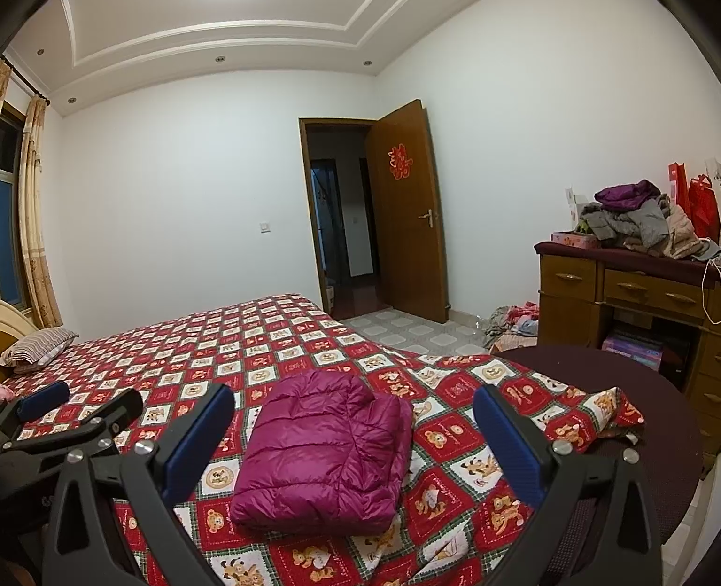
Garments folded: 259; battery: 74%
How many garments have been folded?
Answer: 259 garments have been folded.
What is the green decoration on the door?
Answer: The decoration on the door is red, not green.
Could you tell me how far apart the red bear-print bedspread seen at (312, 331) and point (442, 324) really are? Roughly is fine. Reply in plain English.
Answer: About 1.5 m.
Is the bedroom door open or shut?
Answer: The bedroom door is open.
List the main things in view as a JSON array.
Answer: ["bed", "patterned bedspread", "folded puffer jacket", "striped pillow", "curtain", "door", "light switch", "wooden desk", "pile of clothes", "red bags", "round stool or table", "gripper arms"]
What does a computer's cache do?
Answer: A cache keeps frequently used data close at hand so it can be accessed faster.
